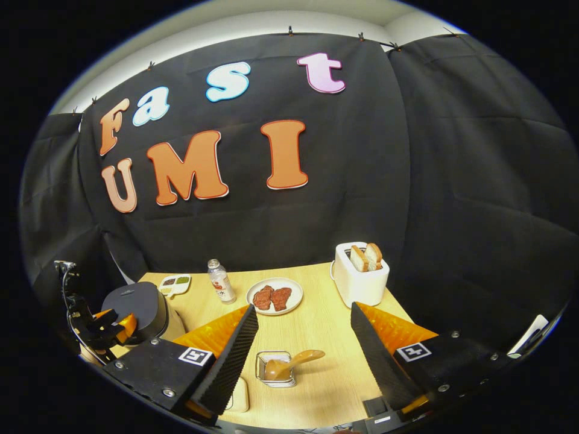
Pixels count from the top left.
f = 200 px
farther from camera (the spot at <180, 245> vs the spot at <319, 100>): The spot at <180, 245>
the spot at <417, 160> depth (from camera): 697mm
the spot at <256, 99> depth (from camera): 628mm
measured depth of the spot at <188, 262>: 848mm
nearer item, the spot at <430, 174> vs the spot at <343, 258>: The spot at <343, 258>
